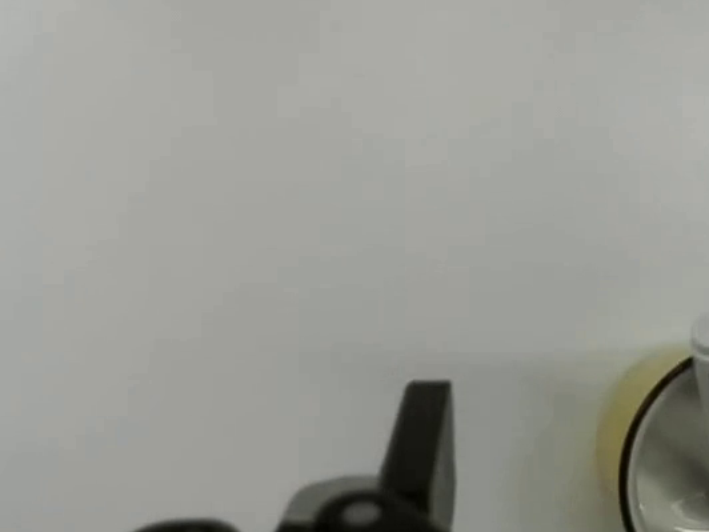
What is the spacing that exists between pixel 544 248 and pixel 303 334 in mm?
102

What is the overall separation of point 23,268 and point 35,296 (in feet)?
0.038

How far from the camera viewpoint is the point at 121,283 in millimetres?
406

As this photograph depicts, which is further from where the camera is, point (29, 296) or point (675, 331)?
point (29, 296)

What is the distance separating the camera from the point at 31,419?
410mm

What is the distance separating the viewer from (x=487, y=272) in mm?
391

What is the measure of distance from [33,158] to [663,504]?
11.11 inches

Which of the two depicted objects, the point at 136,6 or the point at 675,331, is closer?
the point at 675,331

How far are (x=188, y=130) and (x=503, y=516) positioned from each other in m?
0.198

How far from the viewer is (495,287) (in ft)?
1.281

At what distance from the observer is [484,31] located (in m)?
0.393

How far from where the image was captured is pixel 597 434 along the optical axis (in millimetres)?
385

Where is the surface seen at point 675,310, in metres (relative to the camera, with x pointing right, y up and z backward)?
(0.130, -0.018, -0.382)

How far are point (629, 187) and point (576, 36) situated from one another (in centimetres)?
6.4

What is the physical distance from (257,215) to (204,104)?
48 mm

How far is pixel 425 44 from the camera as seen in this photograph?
1.296 ft

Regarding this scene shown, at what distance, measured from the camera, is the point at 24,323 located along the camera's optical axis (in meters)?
0.410

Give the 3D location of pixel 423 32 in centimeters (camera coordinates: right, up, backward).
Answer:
(2.8, 9.3, -39.5)

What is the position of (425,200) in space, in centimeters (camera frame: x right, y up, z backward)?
(2.9, 2.6, -39.4)

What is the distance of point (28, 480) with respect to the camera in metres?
0.409
